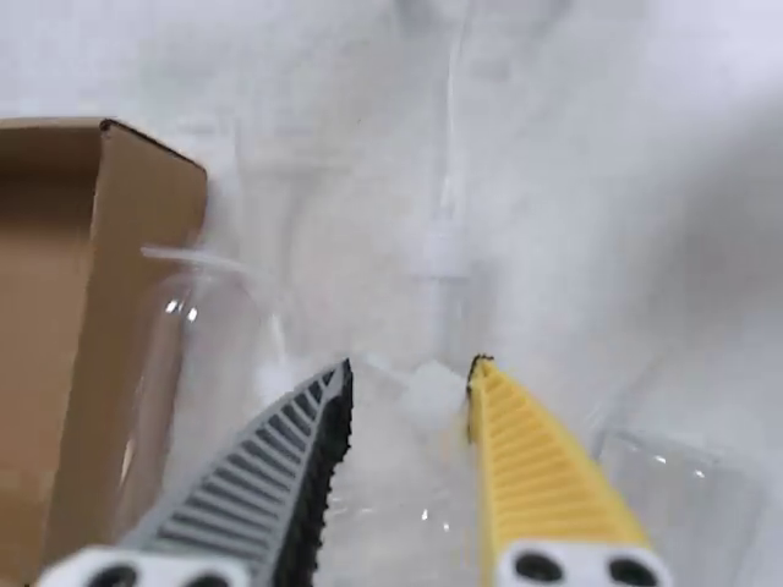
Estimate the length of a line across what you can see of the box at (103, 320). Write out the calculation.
True span ≈ 16.5 cm
Endpoints: (103, 120), (103, 541)
Span in pixels = 541 − 120 = 421 px
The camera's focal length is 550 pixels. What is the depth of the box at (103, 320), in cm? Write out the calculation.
Distance from the camera = focal length × true span ÷ span in pixels = 550 × 16.5 ÷ 421 = 21.6 cm
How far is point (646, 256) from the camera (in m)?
0.17
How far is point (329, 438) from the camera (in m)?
0.11
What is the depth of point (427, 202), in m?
0.20
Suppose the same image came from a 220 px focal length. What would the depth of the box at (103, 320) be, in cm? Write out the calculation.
Distance from the camera = focal length × true span ÷ span in pixels = 220 × 16.5 ÷ 421 = 8.6 cm
